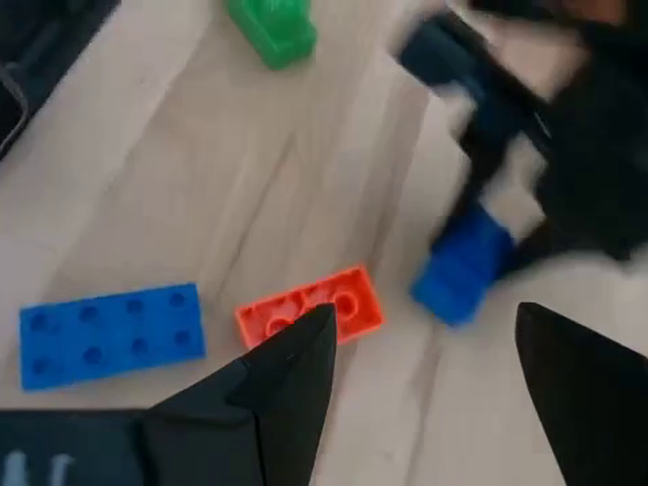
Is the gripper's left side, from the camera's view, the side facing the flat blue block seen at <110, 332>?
yes

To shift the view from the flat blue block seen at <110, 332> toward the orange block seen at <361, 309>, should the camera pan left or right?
right

